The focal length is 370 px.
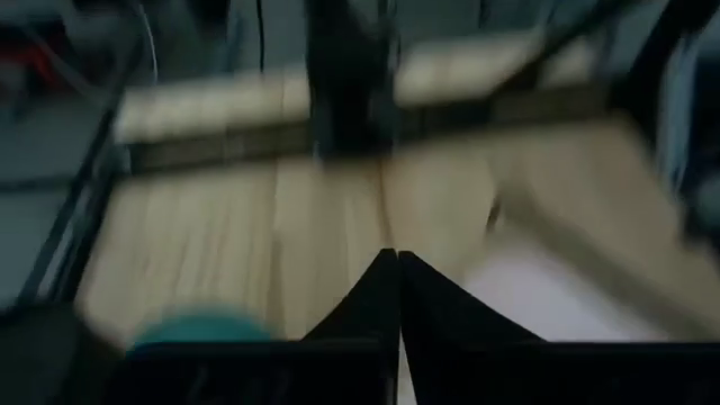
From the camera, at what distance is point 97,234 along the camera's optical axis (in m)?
0.45

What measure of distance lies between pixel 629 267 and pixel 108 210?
606 mm

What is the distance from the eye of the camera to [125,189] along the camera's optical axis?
1.571 feet

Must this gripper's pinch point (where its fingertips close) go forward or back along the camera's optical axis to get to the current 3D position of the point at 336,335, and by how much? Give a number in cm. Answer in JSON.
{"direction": "back", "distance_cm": 5.0}

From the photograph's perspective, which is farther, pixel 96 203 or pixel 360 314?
pixel 96 203

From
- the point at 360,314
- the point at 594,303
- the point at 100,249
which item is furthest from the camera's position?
the point at 100,249

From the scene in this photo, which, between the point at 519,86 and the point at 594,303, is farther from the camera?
the point at 519,86

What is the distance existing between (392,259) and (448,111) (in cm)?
41.9

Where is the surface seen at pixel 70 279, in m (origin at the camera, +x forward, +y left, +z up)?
(0.418, 0.339, -0.086)

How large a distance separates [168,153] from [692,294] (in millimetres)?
624

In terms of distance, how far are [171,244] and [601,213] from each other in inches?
19.32

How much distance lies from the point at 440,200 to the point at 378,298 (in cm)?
36.1

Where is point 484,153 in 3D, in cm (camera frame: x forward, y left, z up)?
(44.7, -15.0, 6.4)

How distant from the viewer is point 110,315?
1.298 feet

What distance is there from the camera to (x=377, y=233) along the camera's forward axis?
411mm

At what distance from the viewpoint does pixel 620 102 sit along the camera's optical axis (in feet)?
1.52

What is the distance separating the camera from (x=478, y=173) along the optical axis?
17.12 inches

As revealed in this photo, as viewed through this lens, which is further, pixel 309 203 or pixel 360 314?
pixel 309 203

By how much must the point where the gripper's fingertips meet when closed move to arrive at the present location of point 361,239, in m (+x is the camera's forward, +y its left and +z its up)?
(0.300, 0.011, -0.018)

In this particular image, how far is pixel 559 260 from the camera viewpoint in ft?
1.23

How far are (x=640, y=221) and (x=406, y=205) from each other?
25.0cm

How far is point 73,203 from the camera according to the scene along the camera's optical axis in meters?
0.47

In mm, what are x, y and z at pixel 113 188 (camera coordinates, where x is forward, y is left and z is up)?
(482, 333, 23)

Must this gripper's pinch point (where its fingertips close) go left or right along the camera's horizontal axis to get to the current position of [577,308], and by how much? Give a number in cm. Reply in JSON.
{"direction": "right", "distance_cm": 19.8}

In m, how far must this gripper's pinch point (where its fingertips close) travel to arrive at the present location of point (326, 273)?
0.29

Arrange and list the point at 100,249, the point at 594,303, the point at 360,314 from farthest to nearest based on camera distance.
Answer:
the point at 100,249 → the point at 594,303 → the point at 360,314

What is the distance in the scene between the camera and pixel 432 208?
0.42m
